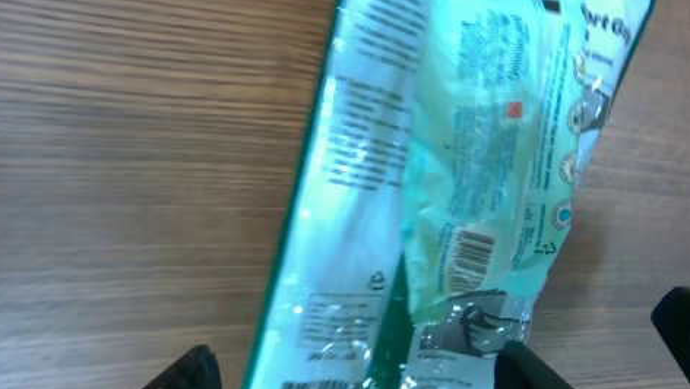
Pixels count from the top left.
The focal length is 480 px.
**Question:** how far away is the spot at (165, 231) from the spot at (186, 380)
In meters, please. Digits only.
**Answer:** 0.108

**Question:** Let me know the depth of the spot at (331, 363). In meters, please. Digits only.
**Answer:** 0.187

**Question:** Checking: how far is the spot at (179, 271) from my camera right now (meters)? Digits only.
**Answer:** 0.181

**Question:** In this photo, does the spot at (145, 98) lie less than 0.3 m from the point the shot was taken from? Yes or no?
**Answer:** Yes

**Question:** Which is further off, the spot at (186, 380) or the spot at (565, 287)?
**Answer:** spot at (565, 287)

